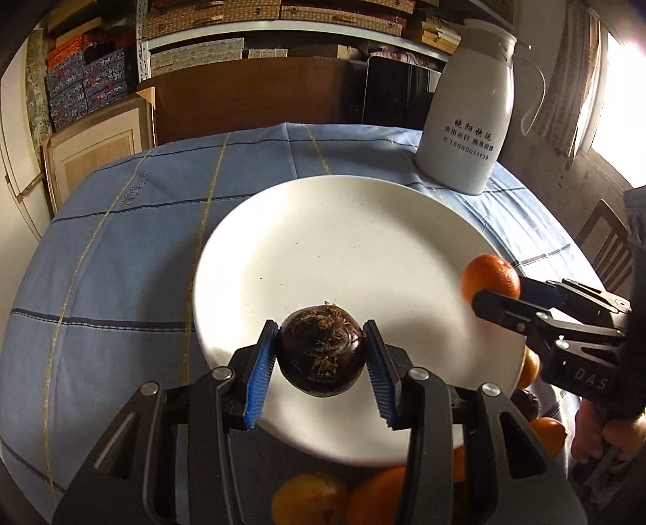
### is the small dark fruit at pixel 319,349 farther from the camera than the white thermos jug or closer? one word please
closer

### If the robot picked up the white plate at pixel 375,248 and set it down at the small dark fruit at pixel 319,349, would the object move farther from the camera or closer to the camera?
closer

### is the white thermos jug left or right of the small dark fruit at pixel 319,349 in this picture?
right

